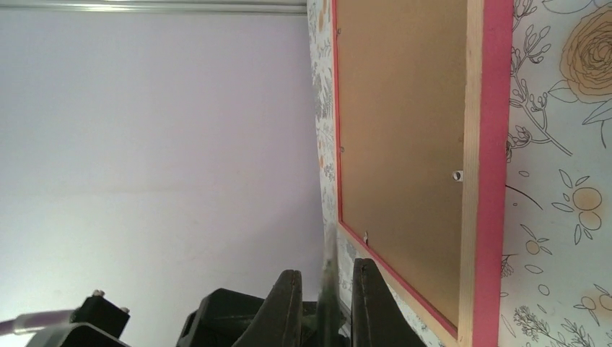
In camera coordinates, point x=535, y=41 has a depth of 6.4 inches.
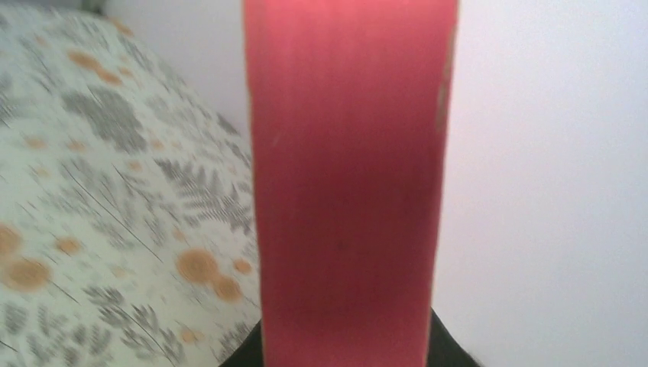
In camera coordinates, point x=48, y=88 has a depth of 15.9 inches.
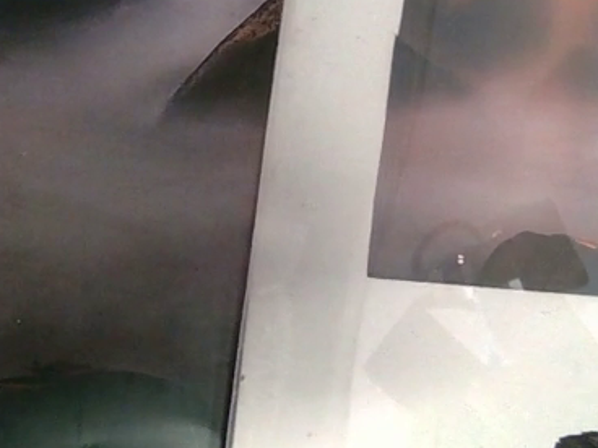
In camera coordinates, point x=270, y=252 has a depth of 4.9 inches.
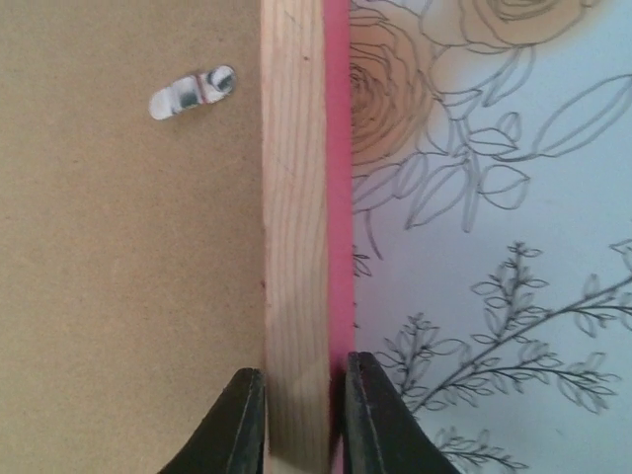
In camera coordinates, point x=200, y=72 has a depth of 4.3 inches.
